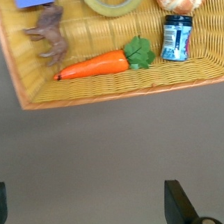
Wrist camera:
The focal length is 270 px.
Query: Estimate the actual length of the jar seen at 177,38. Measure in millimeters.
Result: 77 millimeters
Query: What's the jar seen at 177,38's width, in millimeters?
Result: 42 millimeters
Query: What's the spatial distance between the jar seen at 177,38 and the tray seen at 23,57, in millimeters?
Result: 271 millimeters
